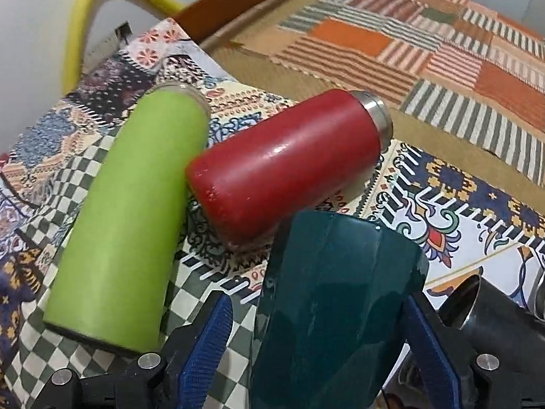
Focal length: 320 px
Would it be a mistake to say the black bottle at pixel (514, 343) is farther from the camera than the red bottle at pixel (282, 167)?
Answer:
Yes
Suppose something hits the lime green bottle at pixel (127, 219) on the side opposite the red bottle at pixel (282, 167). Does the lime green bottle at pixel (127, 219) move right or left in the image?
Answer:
Right
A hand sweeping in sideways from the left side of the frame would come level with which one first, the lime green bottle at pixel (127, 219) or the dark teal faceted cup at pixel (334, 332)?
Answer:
The lime green bottle
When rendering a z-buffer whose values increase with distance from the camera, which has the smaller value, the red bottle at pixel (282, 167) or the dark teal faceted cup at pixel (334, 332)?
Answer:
The dark teal faceted cup
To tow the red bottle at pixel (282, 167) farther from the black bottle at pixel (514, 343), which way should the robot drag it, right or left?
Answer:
Left
